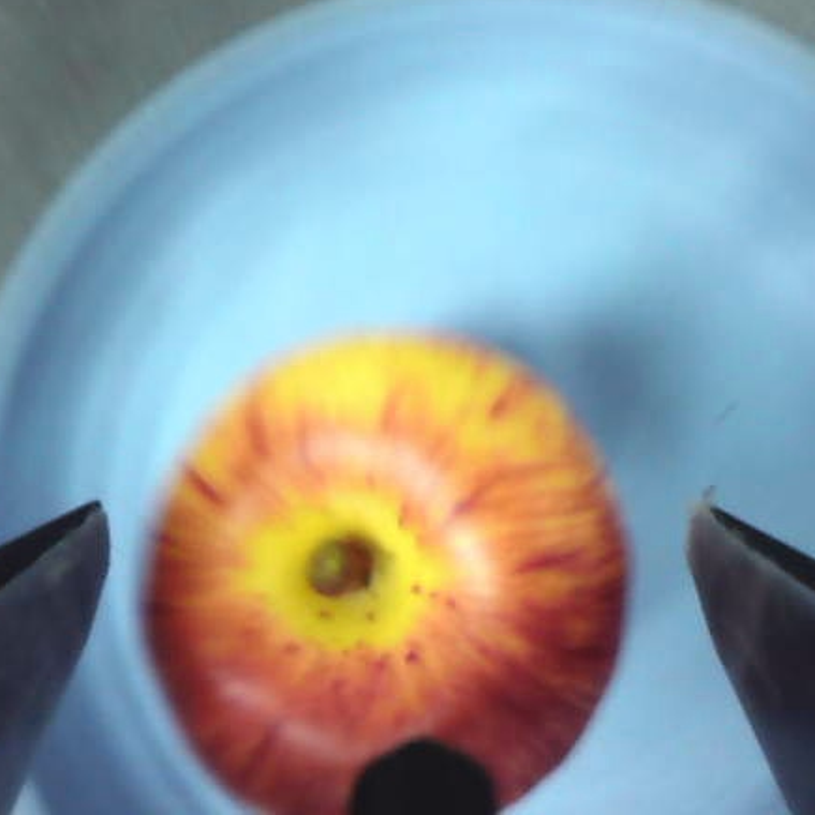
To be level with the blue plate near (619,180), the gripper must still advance 6.6 centimeters.
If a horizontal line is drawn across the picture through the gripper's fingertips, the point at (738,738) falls below it.
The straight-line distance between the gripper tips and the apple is 2.4 centimeters.
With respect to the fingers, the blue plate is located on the right.
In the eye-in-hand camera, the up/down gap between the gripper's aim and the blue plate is 4.4 centimeters up.
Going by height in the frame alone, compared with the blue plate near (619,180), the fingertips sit lower.
